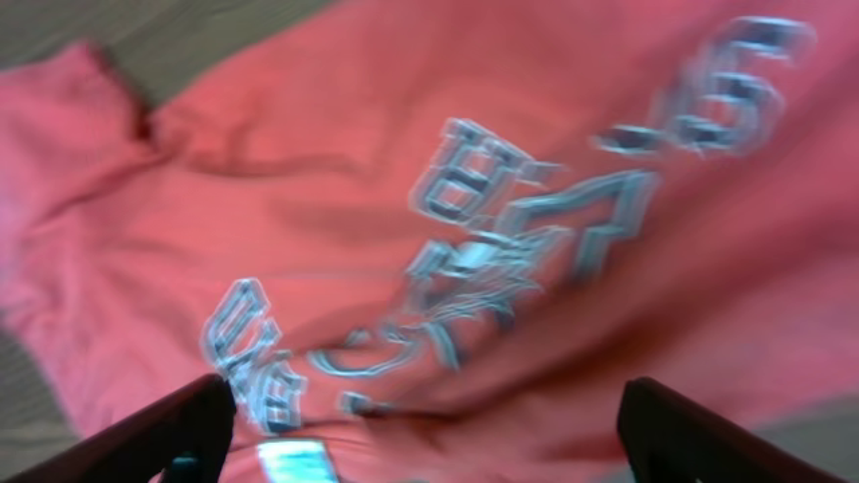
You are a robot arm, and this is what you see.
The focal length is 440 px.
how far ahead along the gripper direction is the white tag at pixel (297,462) 10.0 centimeters.
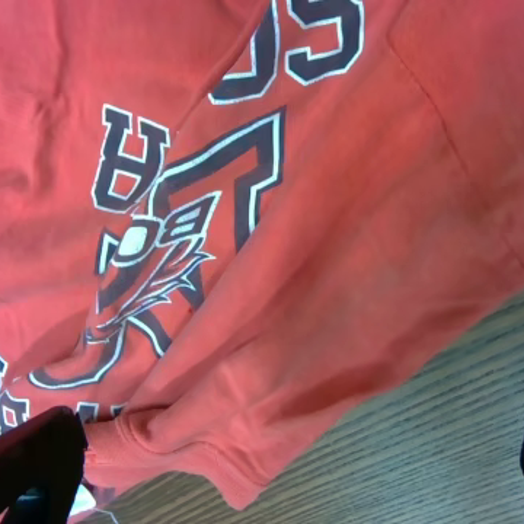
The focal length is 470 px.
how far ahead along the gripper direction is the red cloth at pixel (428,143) 11.7 centimeters.
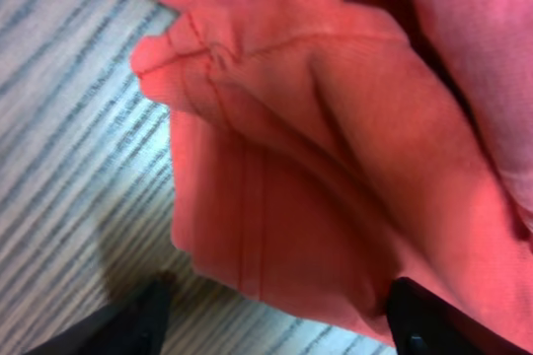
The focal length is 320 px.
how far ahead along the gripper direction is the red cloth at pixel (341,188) 0.8 centimeters.
